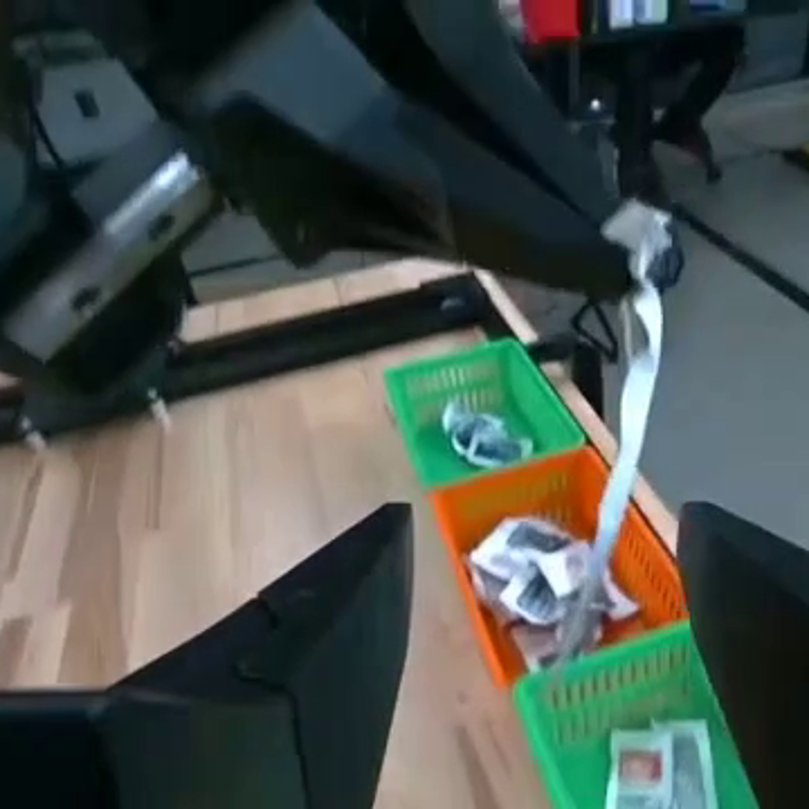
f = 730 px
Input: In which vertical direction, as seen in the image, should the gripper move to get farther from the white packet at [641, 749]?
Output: up
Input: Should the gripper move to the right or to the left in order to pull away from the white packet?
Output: left
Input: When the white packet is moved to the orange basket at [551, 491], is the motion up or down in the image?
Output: up
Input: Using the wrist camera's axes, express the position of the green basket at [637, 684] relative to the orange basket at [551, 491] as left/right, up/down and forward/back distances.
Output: 33 millimetres to the right, 84 millimetres down, 119 millimetres back
